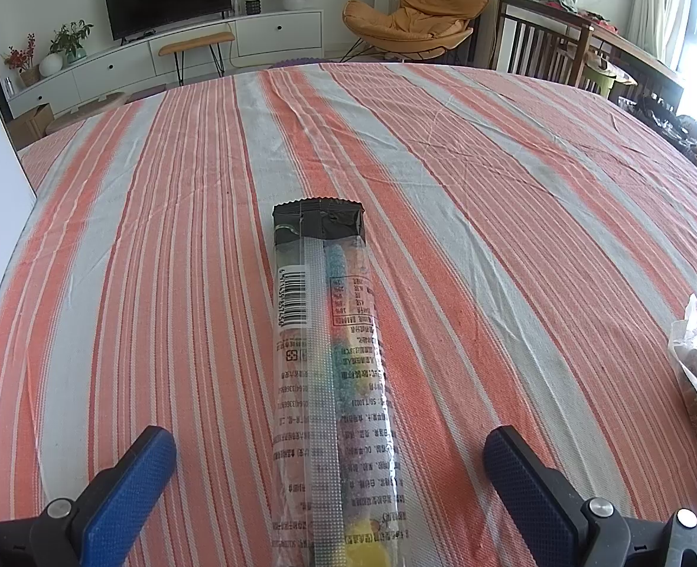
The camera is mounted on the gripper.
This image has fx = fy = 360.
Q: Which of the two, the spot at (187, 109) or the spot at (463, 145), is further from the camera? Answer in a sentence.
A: Of the pair the spot at (187, 109) and the spot at (463, 145), the one farther out is the spot at (187, 109).
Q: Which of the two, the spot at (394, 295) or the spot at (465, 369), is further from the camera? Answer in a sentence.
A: Of the pair the spot at (394, 295) and the spot at (465, 369), the one farther out is the spot at (394, 295).
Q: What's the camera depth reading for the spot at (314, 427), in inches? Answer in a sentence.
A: Along the camera's viewing axis, the spot at (314, 427) is 3.9 inches out.
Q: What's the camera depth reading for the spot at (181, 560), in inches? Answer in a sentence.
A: The z-distance from the camera to the spot at (181, 560) is 3.0 inches.
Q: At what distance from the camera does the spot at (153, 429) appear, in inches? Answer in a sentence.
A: Looking through the camera, the spot at (153, 429) is about 3.7 inches away.
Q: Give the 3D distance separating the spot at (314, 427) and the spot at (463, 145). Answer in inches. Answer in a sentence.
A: The estimated distance from the spot at (463, 145) to the spot at (314, 427) is 9.3 inches.
